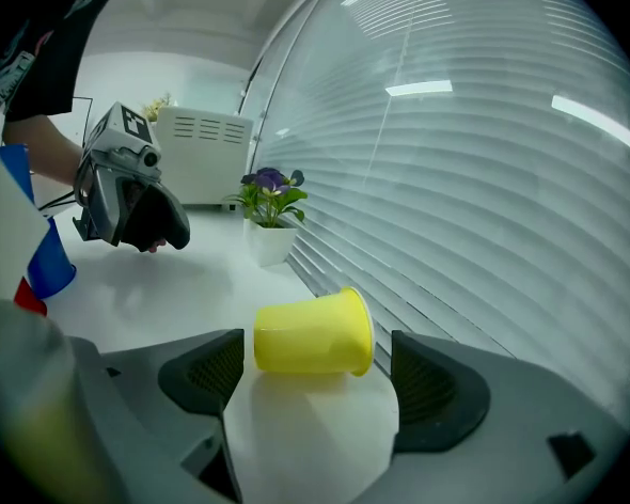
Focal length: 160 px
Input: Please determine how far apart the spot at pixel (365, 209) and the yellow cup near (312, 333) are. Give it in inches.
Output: 6.0 in
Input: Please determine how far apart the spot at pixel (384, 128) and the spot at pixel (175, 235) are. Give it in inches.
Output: 10.8 in
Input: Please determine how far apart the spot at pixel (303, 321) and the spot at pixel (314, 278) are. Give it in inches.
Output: 6.0 in
